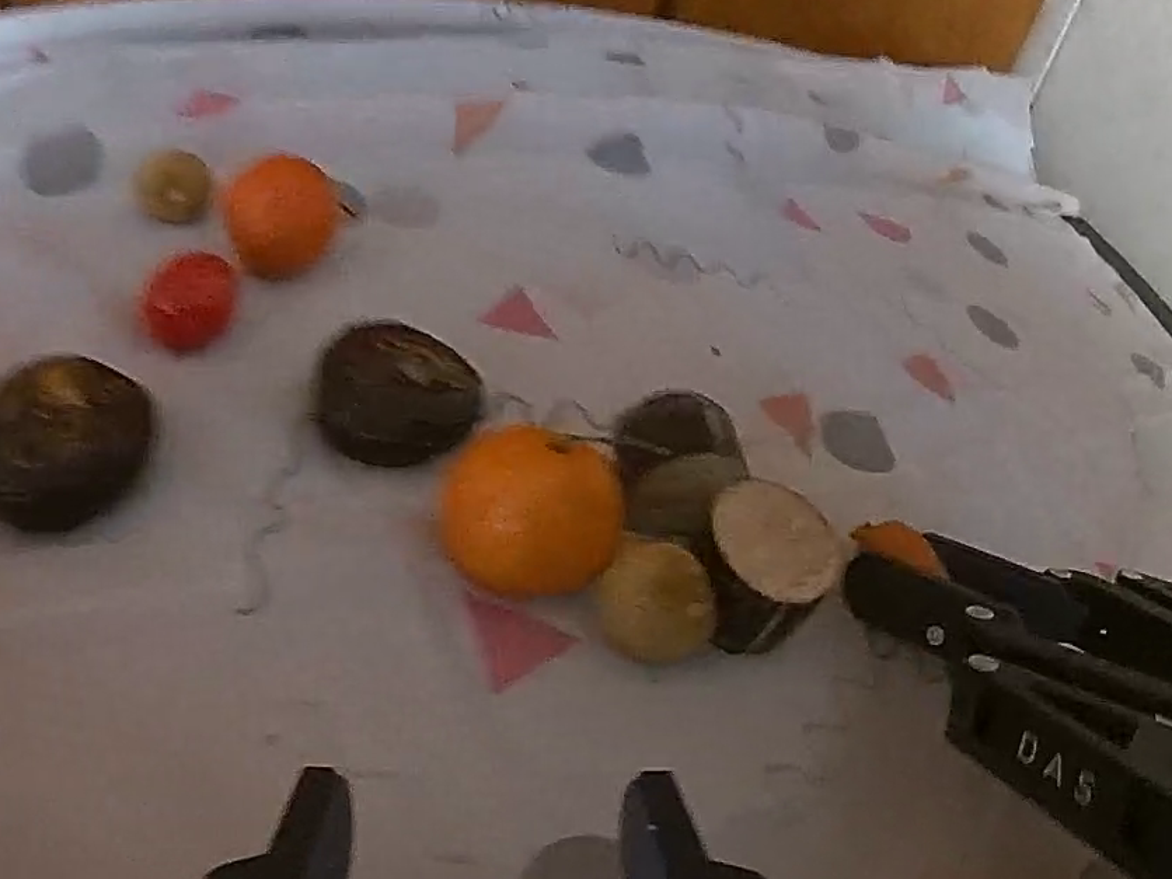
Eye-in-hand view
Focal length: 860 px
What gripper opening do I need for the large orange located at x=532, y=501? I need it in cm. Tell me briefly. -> 4.1 cm, roughly.
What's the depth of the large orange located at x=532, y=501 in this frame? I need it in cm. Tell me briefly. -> It's 18.1 cm away.
